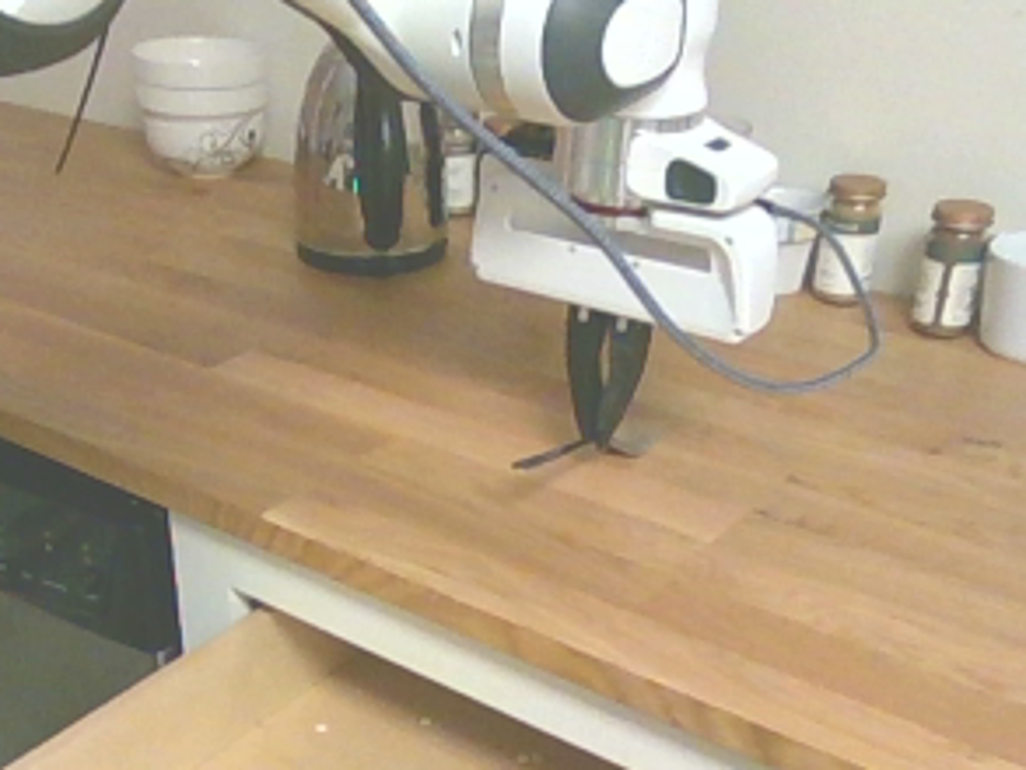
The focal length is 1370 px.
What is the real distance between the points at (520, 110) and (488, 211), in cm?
16.1
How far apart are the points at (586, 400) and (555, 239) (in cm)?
10.7
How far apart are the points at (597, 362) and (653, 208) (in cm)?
11.5
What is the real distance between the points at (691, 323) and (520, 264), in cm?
12.3
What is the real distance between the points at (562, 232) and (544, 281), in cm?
3.4
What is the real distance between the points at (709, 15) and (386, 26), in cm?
17.8
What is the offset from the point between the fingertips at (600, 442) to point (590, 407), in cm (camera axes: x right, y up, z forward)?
-1.0, 2.1, -1.9
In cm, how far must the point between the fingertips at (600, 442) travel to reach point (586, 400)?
3.5
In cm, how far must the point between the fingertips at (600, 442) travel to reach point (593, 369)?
5.6
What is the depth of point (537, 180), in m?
0.843
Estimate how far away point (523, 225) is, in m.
0.865
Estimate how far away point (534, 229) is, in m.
0.861
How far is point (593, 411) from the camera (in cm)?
89.3
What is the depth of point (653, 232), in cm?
80.9
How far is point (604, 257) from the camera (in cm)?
83.4
